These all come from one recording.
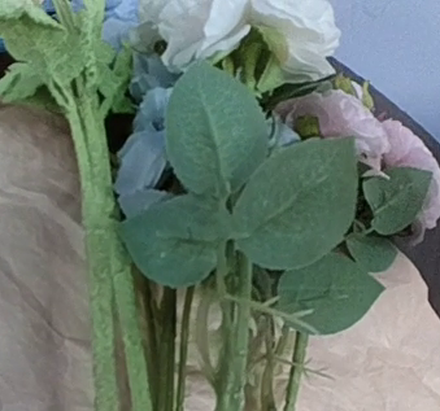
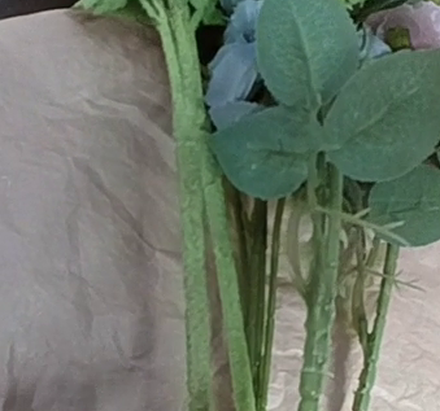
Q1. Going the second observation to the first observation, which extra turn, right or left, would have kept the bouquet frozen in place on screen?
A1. left

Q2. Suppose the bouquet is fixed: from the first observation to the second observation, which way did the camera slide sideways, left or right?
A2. left

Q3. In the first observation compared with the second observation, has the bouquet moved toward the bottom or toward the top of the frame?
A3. toward the bottom

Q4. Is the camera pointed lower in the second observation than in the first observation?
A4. yes

